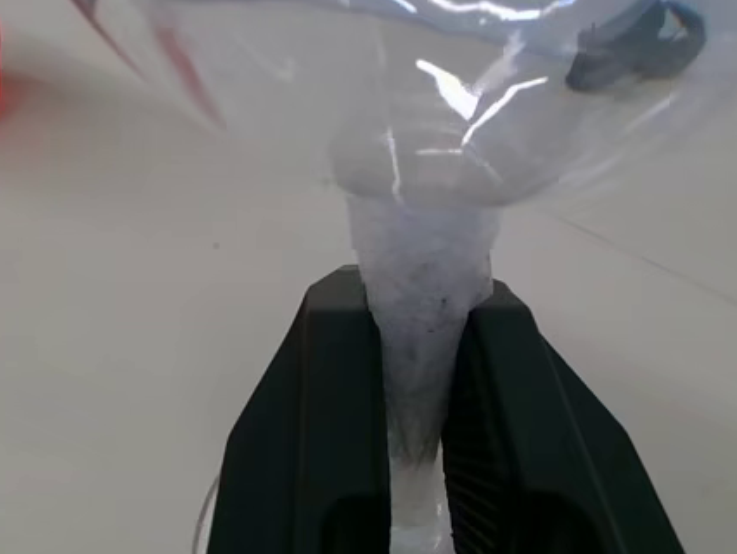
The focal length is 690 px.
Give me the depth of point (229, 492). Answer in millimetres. about 61 mm
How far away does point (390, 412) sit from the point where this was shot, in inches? about 3.1 in
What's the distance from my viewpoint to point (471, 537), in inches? about 2.8 in
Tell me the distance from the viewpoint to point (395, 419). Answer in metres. about 0.079 m
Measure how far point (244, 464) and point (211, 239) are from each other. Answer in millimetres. about 125 mm
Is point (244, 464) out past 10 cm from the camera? no
